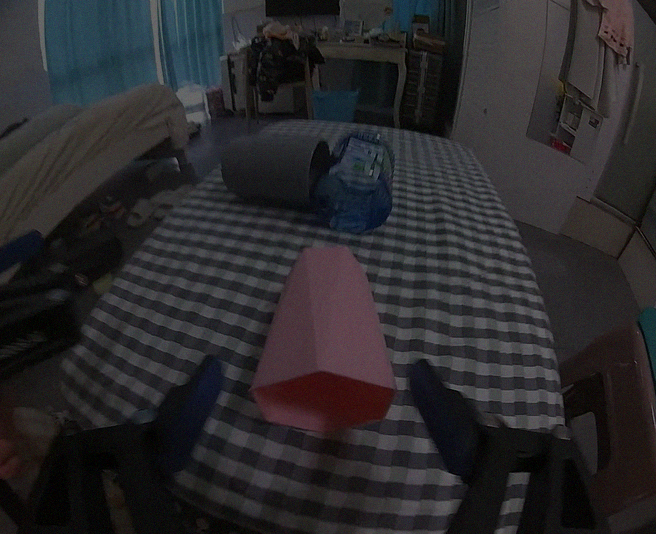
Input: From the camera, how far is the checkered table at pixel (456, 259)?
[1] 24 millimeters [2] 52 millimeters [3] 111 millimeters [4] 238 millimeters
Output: 4
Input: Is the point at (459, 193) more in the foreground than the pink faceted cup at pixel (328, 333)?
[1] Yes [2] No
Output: 2
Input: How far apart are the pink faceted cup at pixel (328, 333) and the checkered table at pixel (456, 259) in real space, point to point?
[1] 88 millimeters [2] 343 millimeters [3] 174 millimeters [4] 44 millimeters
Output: 3
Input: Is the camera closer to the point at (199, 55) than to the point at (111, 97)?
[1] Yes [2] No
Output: 2
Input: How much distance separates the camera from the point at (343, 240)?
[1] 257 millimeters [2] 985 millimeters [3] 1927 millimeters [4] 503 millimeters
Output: 1
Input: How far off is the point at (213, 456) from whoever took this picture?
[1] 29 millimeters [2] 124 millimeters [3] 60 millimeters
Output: 2
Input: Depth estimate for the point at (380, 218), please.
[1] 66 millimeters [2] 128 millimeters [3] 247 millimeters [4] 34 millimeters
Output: 3
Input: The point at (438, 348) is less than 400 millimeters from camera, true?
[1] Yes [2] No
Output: 1
